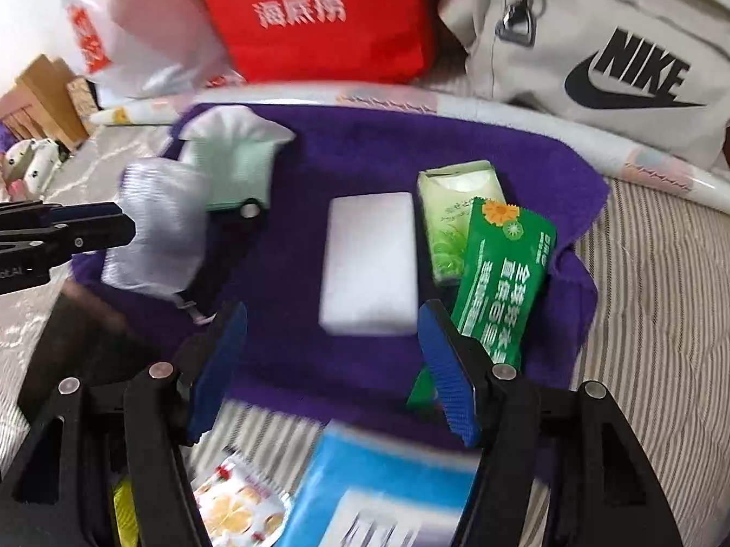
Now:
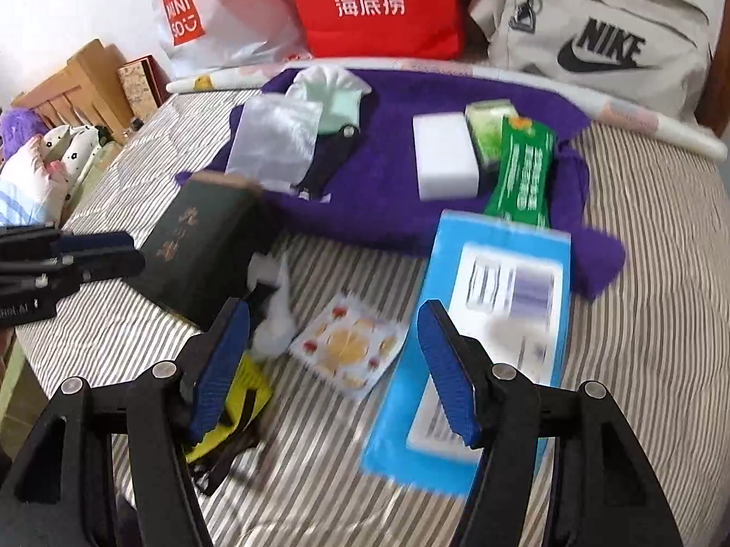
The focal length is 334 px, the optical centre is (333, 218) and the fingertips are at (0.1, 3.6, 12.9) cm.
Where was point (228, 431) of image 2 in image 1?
out of view
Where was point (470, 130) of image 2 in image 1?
[419, 220]
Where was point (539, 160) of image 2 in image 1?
[522, 283]
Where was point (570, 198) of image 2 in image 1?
[562, 346]
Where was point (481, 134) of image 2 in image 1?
[436, 230]
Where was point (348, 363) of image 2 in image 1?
[232, 530]
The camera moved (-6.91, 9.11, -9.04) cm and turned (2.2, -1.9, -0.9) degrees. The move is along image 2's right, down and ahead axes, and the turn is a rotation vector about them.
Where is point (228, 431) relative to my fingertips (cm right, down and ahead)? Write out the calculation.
In image 1: out of view, so can't triangulate
Depth ≈ 18.0 cm
Right of the camera ≈ -6.9 cm
Down from the camera ≈ 14.0 cm
Offset = (right, down, depth) - fingertips = (-6.9, 14.0, 18.0) - (0.1, 3.6, 12.9) = (-7.0, 10.4, 5.1) cm
Between the fingers? no
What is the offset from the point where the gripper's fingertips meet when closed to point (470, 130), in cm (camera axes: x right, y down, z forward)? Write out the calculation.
In image 1: (419, 220)
Lens distortion: too large to triangulate
Depth ≈ 29.3 cm
Right of the camera ≈ 13.2 cm
Down from the camera ≈ -8.5 cm
Offset = (right, down, depth) - fingertips = (13.2, -8.5, 29.3) - (0.1, 3.6, 12.9) = (13.1, -12.1, 16.4) cm
Between the fingers? no
